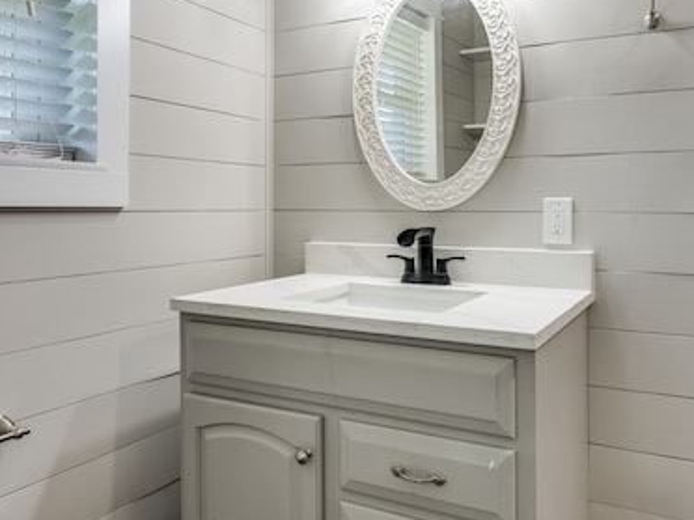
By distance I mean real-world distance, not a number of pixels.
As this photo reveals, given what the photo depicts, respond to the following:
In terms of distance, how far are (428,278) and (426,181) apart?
290mm

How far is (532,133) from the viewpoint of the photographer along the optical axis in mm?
1560

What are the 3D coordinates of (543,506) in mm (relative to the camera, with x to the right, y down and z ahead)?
(390, 483, 1166)

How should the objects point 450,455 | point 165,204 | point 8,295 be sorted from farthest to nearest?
point 165,204
point 8,295
point 450,455

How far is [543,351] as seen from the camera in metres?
1.15

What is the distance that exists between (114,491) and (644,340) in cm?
142

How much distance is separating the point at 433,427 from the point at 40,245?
3.22 feet

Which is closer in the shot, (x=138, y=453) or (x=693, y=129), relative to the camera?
(x=693, y=129)

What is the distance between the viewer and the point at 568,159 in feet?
4.96

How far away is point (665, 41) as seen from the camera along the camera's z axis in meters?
1.34

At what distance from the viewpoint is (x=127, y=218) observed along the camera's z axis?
65.4 inches

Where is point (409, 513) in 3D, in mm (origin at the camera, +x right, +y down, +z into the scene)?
(136, 521, 1272)

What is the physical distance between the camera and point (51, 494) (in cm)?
157

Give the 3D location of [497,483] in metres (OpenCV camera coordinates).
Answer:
(0.29, 0.43, 1.15)

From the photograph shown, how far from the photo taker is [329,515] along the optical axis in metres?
1.38

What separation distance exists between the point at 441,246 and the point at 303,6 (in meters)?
0.94

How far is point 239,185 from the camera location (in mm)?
1982

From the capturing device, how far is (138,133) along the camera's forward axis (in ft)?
5.44

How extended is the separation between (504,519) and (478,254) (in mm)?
731

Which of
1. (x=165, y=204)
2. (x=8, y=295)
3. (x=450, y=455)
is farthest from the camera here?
(x=165, y=204)

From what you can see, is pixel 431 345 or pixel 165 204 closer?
pixel 431 345

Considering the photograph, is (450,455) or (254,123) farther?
(254,123)

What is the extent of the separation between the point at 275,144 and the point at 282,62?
0.28 m
